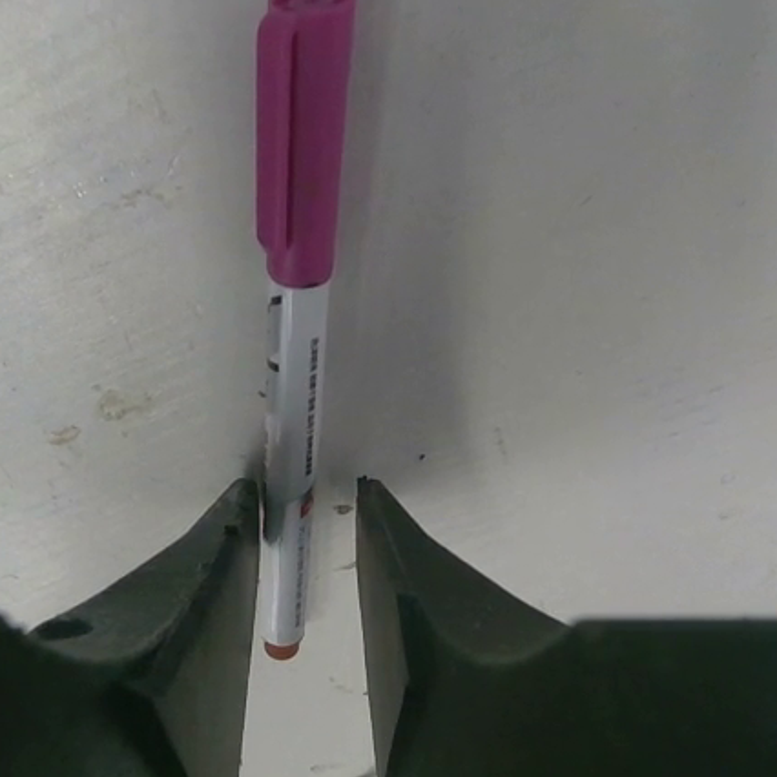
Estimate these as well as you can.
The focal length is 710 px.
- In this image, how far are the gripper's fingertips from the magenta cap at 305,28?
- About 8.8 cm straight-line.
